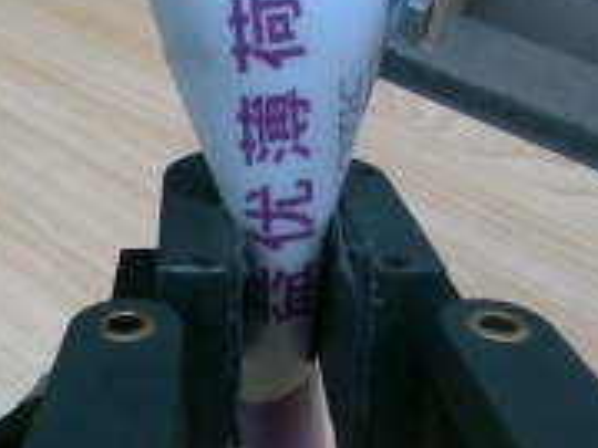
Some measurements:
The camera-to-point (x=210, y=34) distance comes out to 0.08 m.
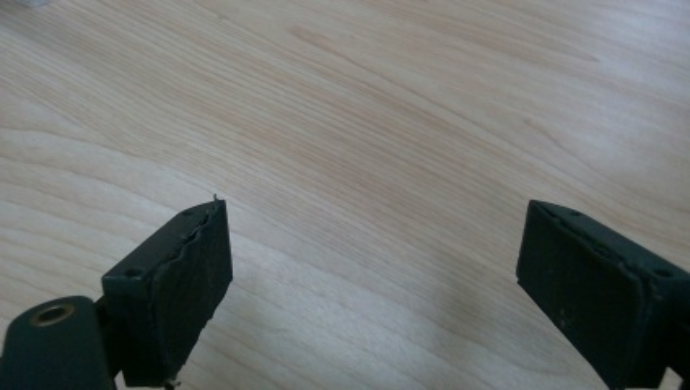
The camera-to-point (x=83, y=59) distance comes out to 0.16 m.
